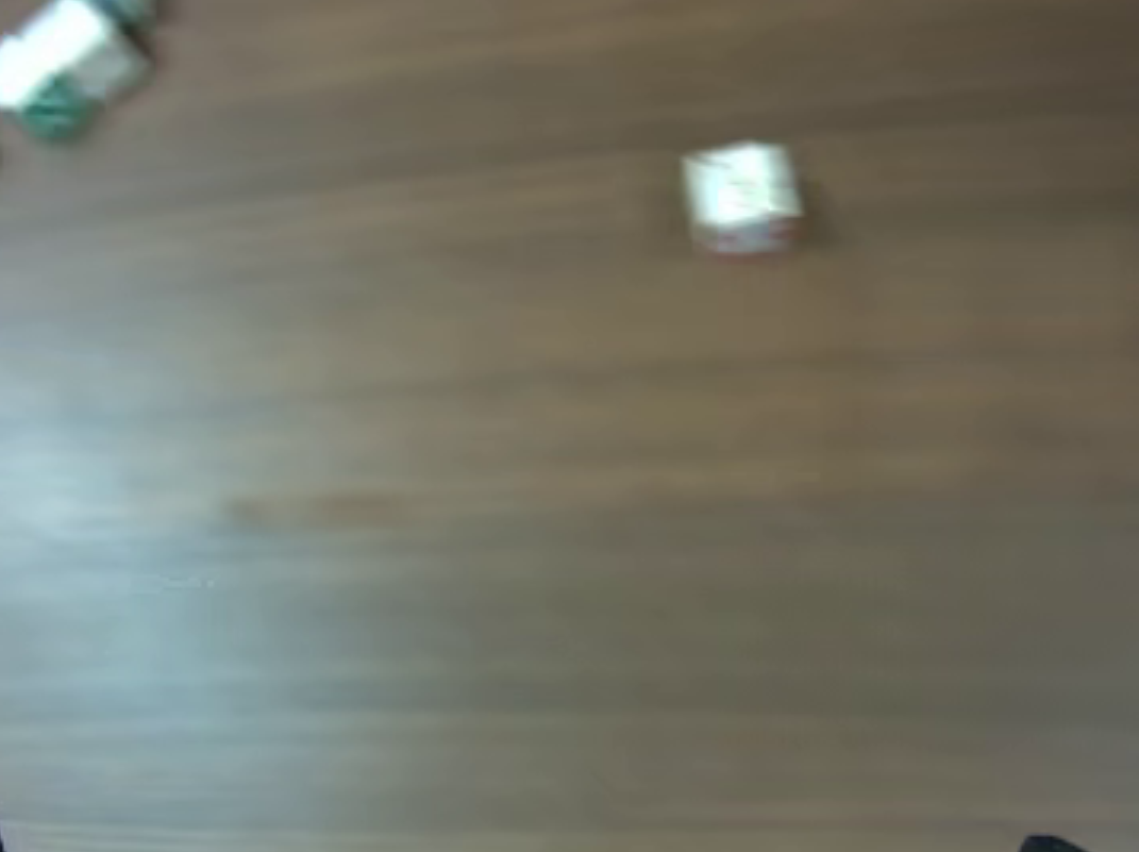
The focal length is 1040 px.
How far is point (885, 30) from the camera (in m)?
0.43
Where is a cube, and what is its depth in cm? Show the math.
Position in the image: (738, 177)
Edges: (734, 145), (752, 252)
Span in pixels = sqrt((752 - 734)^2 + (252 - 145)^2) = 109 px
True span: about 4.2 cm
Distance from the camera = focal length * true span / span in pixels = 1040 * 4.2 / 109 = 40.1 cm
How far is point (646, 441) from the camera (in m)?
0.41
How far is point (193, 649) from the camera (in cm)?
43.2
